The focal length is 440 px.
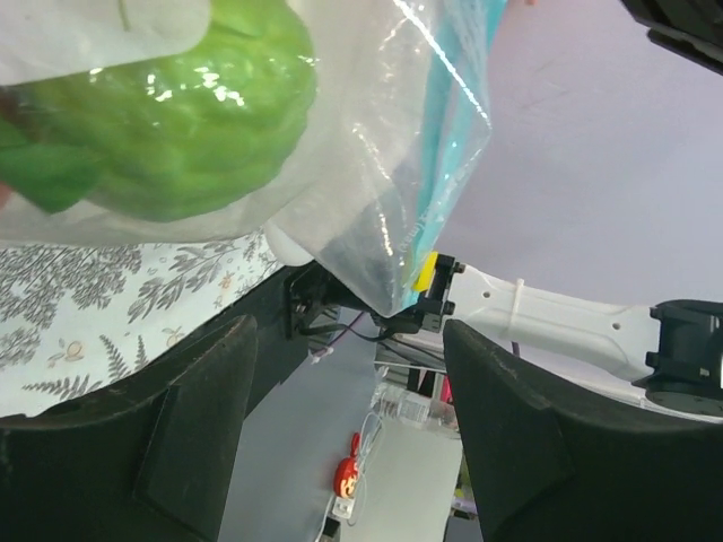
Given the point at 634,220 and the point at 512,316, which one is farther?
the point at 634,220

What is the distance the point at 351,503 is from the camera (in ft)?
2.55

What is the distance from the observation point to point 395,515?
838mm

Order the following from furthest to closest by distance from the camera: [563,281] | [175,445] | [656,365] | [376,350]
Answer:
[376,350] > [563,281] > [656,365] > [175,445]

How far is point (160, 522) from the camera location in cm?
7.9

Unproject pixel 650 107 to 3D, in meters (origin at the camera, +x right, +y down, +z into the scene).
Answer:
(0.397, -0.223, 0.583)

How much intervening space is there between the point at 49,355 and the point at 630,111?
2.290 ft

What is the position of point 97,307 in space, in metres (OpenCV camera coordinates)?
(-0.136, 0.017, 0.235)

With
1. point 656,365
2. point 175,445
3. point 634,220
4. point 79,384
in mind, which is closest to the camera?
point 175,445

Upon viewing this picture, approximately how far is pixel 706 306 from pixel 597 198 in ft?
1.00

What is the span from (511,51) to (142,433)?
69.1cm

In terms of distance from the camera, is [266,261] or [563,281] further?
[563,281]

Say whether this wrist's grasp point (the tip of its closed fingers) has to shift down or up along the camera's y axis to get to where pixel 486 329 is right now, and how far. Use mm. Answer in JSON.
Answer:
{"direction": "down", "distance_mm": 36}

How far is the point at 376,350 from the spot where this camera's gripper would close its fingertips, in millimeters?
696

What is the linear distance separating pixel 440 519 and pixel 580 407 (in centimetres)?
88.6

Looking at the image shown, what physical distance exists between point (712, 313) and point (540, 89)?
15.13 inches

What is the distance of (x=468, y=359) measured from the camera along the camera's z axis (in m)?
0.12

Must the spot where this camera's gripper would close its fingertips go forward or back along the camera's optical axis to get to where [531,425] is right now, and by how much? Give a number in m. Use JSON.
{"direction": "back", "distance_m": 0.071}

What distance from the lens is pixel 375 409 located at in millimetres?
909

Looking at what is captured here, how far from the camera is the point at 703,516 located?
0.04 m

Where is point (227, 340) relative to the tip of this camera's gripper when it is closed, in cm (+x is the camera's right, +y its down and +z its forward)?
(-3.2, 0.0, -3.0)

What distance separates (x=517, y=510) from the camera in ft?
0.28

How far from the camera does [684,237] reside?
2.062 ft

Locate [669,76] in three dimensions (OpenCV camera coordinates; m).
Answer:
(0.407, -0.256, 0.563)

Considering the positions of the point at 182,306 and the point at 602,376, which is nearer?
the point at 182,306

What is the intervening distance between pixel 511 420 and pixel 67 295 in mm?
217

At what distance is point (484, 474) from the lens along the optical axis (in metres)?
0.11
